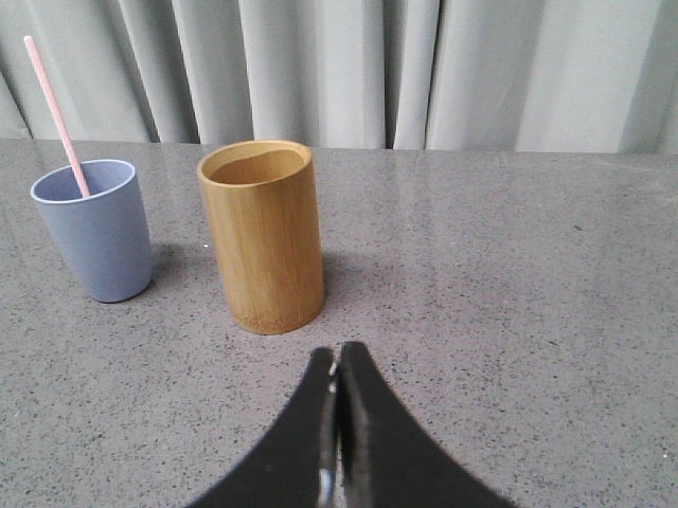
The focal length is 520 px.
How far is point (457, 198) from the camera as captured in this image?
572 millimetres

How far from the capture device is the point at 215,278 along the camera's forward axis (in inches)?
18.48

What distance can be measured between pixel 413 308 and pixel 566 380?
120 millimetres

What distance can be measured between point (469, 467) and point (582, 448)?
0.220ft

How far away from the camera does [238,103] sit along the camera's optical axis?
2.478ft

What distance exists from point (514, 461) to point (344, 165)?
0.44 meters

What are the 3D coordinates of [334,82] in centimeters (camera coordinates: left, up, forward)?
(0.2, 20.9, 68.4)

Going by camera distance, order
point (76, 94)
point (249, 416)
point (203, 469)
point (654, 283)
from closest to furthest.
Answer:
point (203, 469)
point (249, 416)
point (654, 283)
point (76, 94)

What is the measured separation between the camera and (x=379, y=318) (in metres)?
0.41

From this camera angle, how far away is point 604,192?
564mm

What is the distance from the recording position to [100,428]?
337mm

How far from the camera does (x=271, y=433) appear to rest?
0.08m

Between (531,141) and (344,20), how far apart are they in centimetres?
28.9

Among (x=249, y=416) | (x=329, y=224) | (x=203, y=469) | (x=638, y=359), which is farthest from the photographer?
(x=329, y=224)

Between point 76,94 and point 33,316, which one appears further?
point 76,94

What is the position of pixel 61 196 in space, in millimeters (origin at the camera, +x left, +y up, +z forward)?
(224, 37, 430)

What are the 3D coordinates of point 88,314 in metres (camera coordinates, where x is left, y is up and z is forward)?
(0.205, -0.061, 0.436)

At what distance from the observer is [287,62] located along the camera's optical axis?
0.69m

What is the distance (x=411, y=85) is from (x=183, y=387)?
0.46 m

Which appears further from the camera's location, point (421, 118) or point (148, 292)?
point (421, 118)

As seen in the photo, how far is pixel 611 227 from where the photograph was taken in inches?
19.92

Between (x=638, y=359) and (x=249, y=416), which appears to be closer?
(x=249, y=416)

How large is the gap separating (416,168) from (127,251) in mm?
360
